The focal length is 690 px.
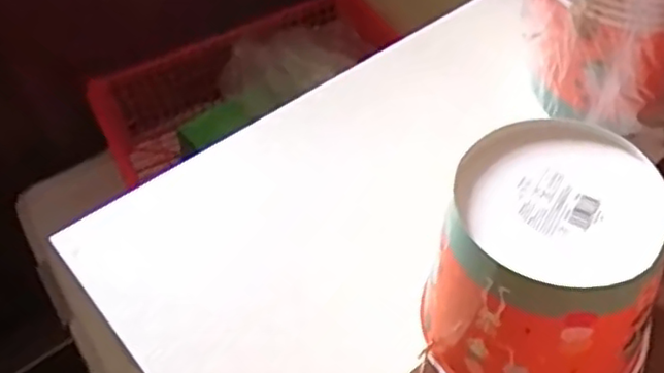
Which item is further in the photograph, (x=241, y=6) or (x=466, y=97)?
(x=241, y=6)

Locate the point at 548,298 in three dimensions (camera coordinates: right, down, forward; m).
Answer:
(0.119, 0.061, 0.369)

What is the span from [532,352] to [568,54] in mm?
277

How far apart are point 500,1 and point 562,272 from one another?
0.485 metres

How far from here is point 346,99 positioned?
704mm

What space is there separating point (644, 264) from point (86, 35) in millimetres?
718

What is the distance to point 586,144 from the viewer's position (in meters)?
0.436

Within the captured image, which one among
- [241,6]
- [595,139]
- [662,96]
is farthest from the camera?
[241,6]

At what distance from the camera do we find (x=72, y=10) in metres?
0.819

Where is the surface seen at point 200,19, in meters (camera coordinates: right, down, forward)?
(-0.193, -0.249, 1.043)

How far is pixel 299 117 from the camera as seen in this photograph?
682 mm

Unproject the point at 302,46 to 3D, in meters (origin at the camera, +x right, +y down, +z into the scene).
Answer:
(-0.047, -0.229, 1.136)

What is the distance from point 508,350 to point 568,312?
5.8 centimetres

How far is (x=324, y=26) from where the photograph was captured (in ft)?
3.903

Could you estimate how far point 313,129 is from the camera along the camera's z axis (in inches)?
27.36

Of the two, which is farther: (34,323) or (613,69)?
(34,323)

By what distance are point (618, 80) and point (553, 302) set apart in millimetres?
245

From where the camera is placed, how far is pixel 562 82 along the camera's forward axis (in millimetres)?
599

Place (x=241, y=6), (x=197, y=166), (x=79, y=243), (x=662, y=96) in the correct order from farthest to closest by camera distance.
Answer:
(x=241, y=6) > (x=197, y=166) > (x=79, y=243) > (x=662, y=96)

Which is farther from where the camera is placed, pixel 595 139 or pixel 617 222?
pixel 595 139

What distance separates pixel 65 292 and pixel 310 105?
459mm

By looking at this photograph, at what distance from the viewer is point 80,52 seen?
2.867ft

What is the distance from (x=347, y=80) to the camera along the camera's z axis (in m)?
0.703
